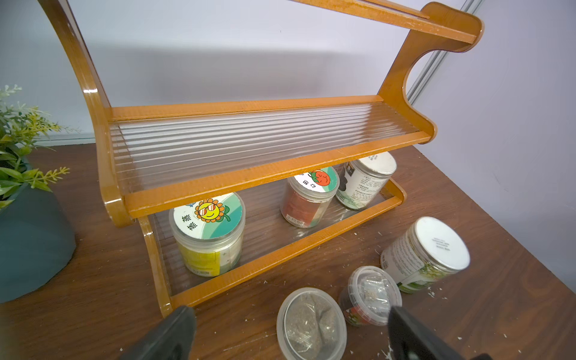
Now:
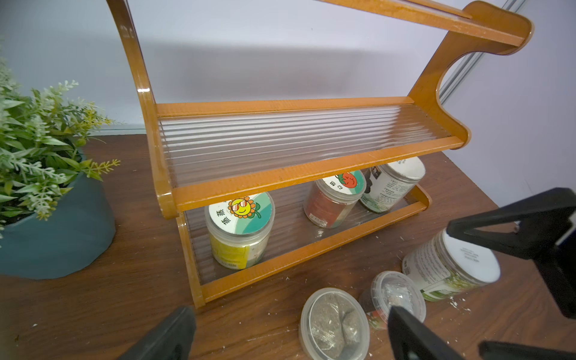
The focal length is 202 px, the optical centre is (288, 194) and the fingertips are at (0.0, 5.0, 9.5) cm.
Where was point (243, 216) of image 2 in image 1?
[211, 220]
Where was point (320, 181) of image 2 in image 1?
[293, 180]
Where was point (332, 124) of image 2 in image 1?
[303, 123]
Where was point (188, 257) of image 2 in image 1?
[156, 267]
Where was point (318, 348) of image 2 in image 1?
[293, 351]
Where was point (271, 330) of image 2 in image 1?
[249, 337]
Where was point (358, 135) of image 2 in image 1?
[329, 133]
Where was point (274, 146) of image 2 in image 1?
[242, 146]
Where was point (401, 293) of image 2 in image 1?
[378, 287]
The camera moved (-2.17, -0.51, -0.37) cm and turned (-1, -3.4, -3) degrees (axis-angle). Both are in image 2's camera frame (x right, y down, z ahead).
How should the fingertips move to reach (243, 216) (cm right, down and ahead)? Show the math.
In image 1: (211, 220)
Lens distortion: small
With the camera's turn undone = (211, 220) rotated by (1, 3.4, 3) degrees = (223, 212)
Parallax in x = 223 - 243 = -20 px
Pixels from centre = 223 - 288 = -65 px
Depth = (focal length × move right - pixels from centre × move ahead) / parallax = (202 × (-2.17) - (-65) × (-0.37)) / (-20) = (-438.34 - 24.05) / (-20) = -462.39 / (-20) = 23.1 cm
Right of the camera ≈ -5.2 cm
Down from the camera ≈ 2.3 cm
Offset = (right, down, depth) - fingertips = (-5.2, 2.3, 23.1) - (0.0, 5.0, 9.5) = (-5.2, -2.7, 13.6) cm
Is that point where the fingertips would close? no
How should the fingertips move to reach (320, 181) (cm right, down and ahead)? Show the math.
In image 1: (293, 180)
Lens distortion: small
With the camera's turn undone = (293, 180) rotated by (1, 3.4, 3) degrees = (306, 177)
Parallax in x = 306 - 320 = -14 px
Pixels from centre = 306 - 288 = 18 px
Depth = (focal length × move right - pixels from centre × move ahead) / parallax = (202 × (-2.17) - 18 × (-0.37)) / (-14) = (-438.34 - (-6.66)) / (-14) = -431.68 / (-14) = 30.8 cm
Right of the camera = (x - centre x) × depth / focal length = (320 - 288) × 30.8 / 202 = 4.9 cm
Down from the camera = (y - centre y) × depth / focal length = (181 - 194) × 30.8 / 202 = -2.0 cm
Offset = (right, down, depth) - fingertips = (4.9, -2.0, 30.8) - (0.0, 5.0, 9.5) = (4.9, -7.0, 21.3) cm
Is that point where the fingertips would close? no
